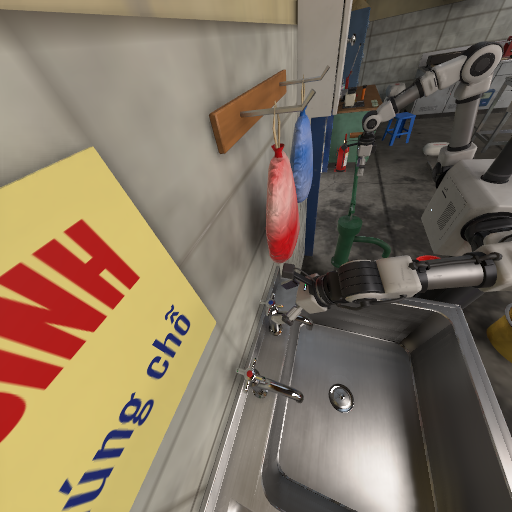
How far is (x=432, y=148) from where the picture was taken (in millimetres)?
2994

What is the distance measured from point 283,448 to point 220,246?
78.1cm

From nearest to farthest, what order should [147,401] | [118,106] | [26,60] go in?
1. [26,60]
2. [118,106]
3. [147,401]

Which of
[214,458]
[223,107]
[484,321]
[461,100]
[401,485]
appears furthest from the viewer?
[484,321]

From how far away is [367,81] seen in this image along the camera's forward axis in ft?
14.673

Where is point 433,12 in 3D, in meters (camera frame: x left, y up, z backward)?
(-3.297, 4.523, -3.570)

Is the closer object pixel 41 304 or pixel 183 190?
pixel 41 304

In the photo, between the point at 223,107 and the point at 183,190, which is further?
the point at 223,107

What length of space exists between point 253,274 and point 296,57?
75.0 centimetres

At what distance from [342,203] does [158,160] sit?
2.766 m

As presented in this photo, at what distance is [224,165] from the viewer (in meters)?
0.311

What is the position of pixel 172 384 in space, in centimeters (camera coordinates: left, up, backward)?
(10.5, -16.2, -24.2)

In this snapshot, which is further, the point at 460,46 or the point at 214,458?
the point at 460,46

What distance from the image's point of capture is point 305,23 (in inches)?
23.52

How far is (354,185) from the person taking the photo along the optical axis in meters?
1.117

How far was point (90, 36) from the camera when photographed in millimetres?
129

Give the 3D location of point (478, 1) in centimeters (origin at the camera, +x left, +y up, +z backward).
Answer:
(-389.0, 444.9, -336.1)

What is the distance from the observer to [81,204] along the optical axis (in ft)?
0.419

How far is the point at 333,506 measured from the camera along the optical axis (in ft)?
1.793

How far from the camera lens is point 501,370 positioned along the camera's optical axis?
3.913 ft

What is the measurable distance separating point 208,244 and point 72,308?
18.2cm

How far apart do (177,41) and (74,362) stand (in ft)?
0.994

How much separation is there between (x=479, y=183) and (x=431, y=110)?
5258mm
